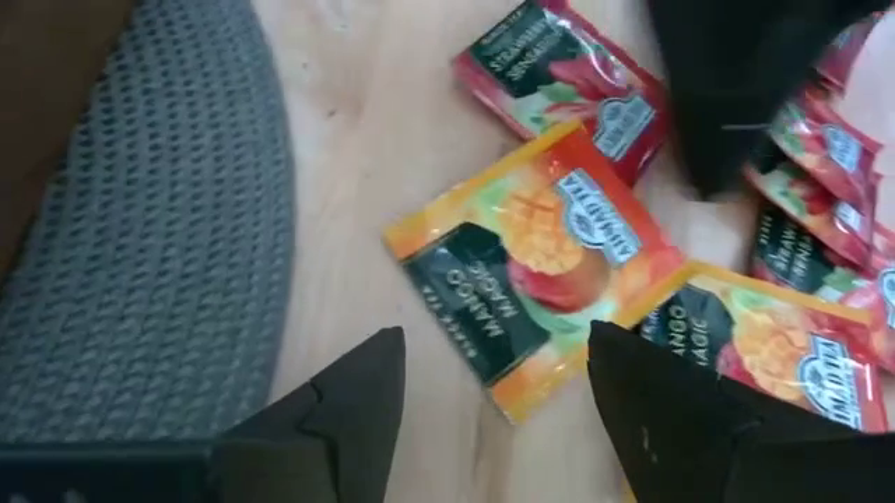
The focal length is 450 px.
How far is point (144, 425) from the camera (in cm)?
10.5
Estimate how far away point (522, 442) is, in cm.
12.3
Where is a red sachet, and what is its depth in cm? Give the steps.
Pixel: (546, 70)
Edge pixels: (496, 27), (648, 160)
Apparent size = √((648 - 496)² + (160 - 27)²) = 202 px
True size ≈ 7.3 cm
Depth = focal length × true size / apparent size = 450 × 7.3 / 202 = 16.3 cm
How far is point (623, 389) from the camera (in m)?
0.089
